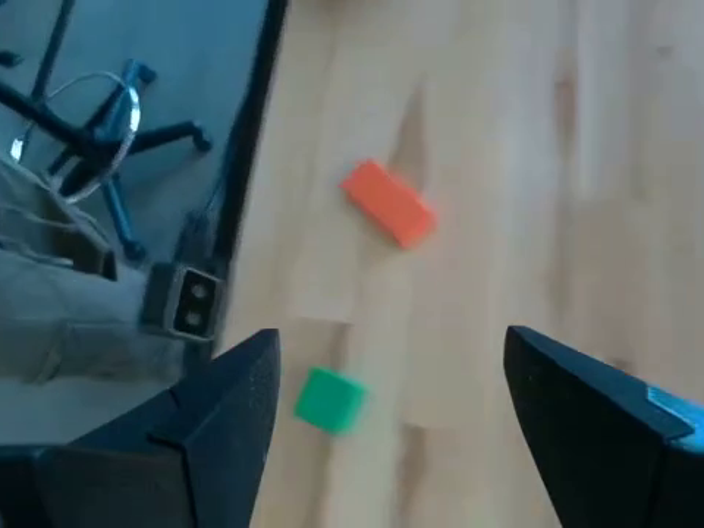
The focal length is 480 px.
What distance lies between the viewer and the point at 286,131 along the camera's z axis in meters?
0.370

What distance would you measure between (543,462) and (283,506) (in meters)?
0.244

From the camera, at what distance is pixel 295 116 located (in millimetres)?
371

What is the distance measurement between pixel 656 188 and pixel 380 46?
218mm

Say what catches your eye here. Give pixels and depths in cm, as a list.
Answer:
- bar [389,204]: 31.1 cm
- cube [330,399]: 27.1 cm

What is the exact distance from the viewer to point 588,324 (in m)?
0.271

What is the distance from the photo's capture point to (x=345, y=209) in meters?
0.336

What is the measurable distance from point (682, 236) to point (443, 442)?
0.592 ft

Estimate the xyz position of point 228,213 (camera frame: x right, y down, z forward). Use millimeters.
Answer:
(-94, -38, 363)

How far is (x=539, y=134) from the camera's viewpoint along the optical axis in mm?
310

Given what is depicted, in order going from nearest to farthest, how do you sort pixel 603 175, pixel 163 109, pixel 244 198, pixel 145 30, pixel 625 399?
1. pixel 625 399
2. pixel 603 175
3. pixel 244 198
4. pixel 163 109
5. pixel 145 30

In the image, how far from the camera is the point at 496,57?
335mm

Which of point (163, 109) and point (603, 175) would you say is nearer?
point (603, 175)

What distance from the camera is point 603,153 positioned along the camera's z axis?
0.295 metres

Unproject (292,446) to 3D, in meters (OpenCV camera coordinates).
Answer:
(-0.038, 0.116, 0.300)

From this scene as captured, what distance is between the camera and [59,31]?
1494 millimetres

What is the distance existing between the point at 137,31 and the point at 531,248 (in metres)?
1.488

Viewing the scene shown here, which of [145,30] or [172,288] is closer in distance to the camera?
[172,288]
